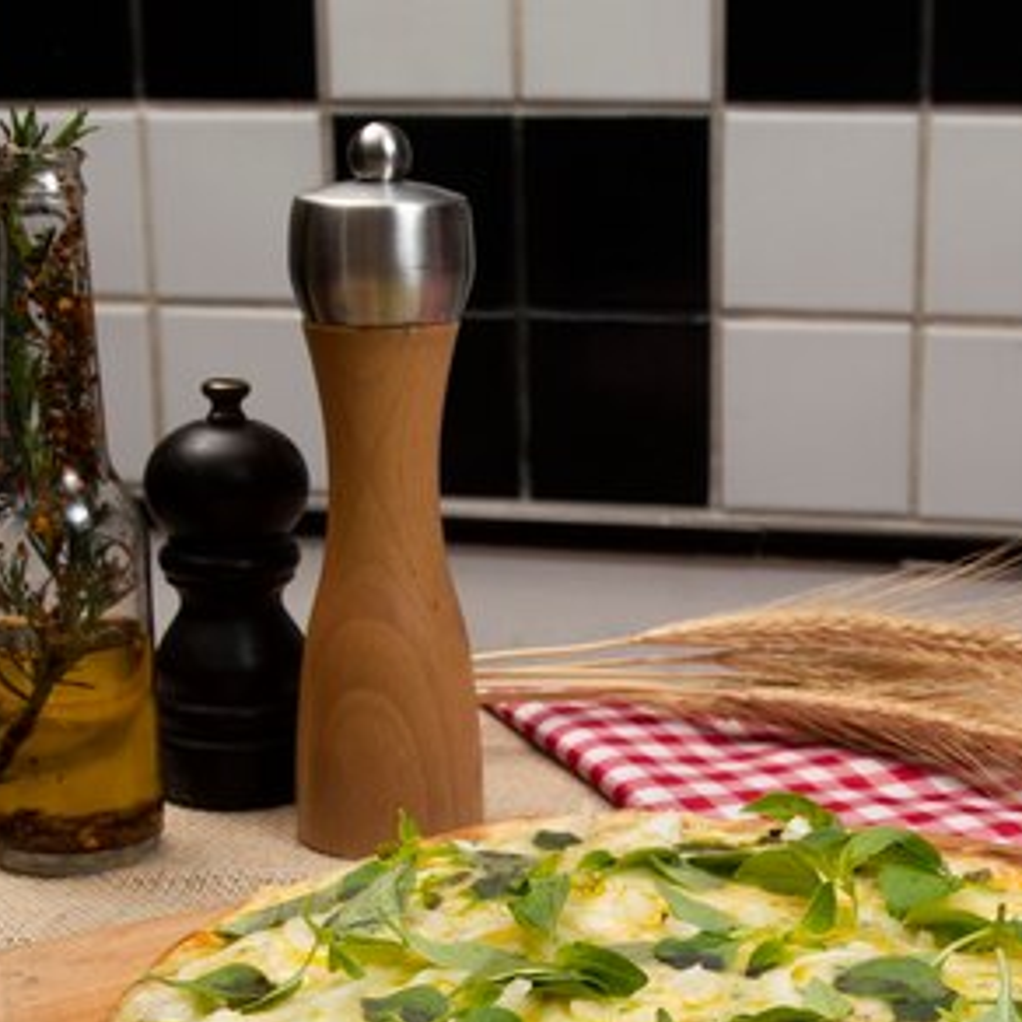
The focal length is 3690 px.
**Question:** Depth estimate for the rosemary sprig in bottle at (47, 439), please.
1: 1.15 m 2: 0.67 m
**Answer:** 1

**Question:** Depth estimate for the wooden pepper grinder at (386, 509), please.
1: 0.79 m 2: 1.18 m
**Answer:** 2

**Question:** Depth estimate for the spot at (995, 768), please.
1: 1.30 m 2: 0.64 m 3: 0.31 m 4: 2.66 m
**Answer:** 1

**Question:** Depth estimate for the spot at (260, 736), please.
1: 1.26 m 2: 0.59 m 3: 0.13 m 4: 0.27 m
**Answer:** 1

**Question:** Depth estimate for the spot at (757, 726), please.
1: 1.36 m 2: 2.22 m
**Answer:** 1

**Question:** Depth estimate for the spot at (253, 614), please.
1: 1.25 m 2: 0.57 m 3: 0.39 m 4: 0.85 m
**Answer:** 1

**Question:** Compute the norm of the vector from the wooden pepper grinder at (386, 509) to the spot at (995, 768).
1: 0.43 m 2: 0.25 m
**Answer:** 2

